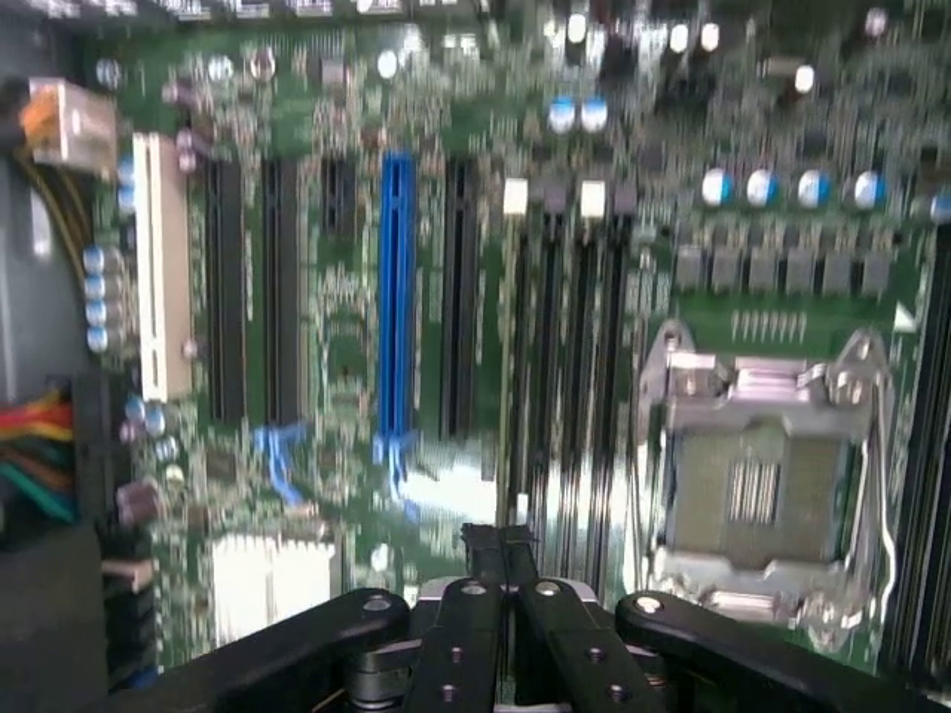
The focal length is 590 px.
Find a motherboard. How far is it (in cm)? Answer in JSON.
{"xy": [575, 274], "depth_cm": 18.6}
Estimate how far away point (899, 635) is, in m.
0.183
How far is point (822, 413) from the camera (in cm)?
17.4
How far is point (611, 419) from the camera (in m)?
0.190
